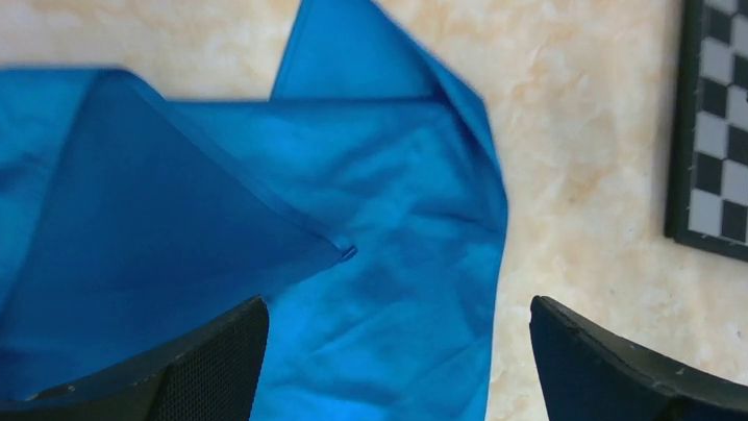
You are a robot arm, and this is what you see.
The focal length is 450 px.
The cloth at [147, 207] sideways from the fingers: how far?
5.8 inches to the left
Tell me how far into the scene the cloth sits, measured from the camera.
10.4 inches
